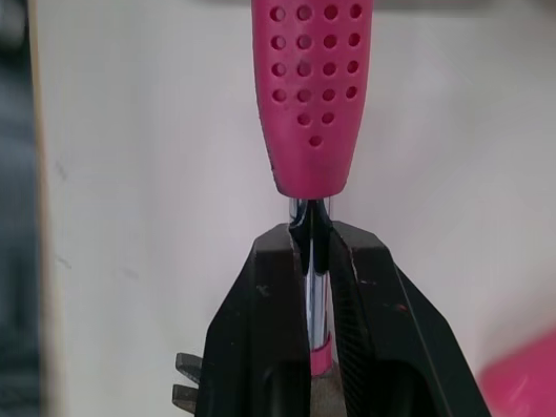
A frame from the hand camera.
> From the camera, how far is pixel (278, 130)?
8.1 cm.
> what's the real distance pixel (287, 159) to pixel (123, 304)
7.7 cm.
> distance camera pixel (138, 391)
12.5 cm.
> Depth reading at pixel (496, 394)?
12.2 cm.
